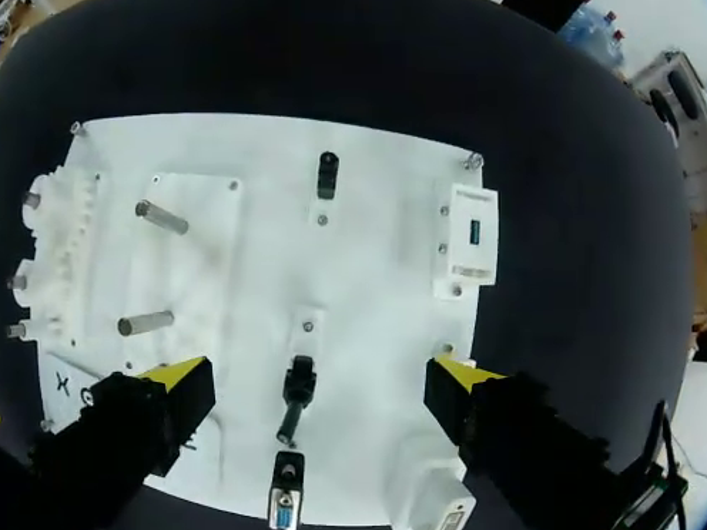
Prompt: I want to know how far the spot at pixel 258,388 is from the camera. [inches] Reply in plain English.
Response: The depth is 5.7 inches.

Prompt: What's the camera depth reading for the spot at pixel 248,27 (inches)? Reply in plain English.
Response: About 6.6 inches.

Prompt: Out of the spot at pixel 337,74 and the spot at pixel 121,177, which one is the farther away? Reply in plain English.
Response: The spot at pixel 337,74 is further.

Prompt: Can you tell how far the spot at pixel 345,489 is from the camera (inches)? Reply in plain English.
Response: It's 5.7 inches away.

